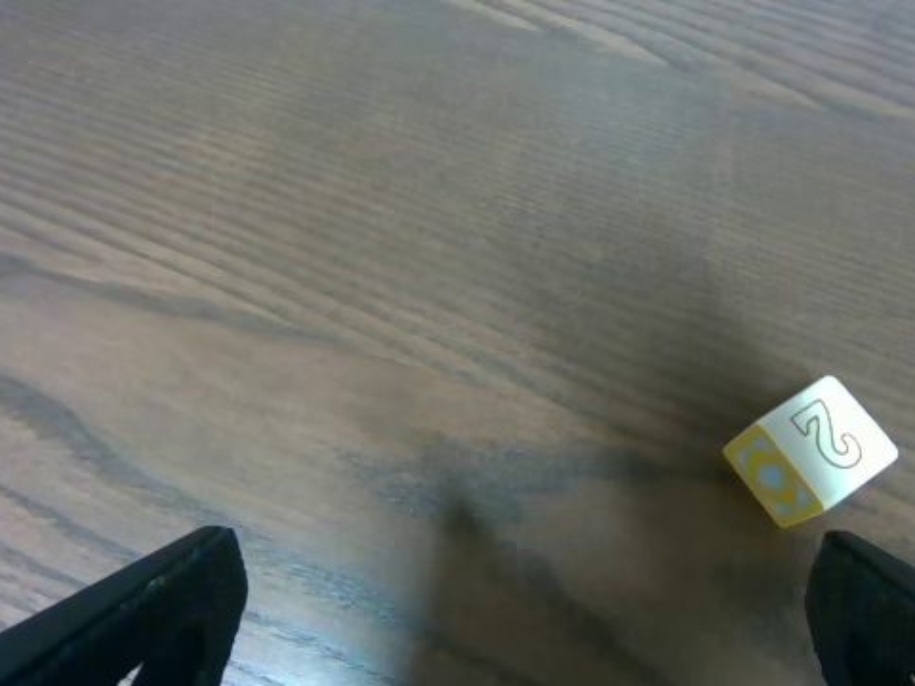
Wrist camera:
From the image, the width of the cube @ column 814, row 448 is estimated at 0.04 metres.
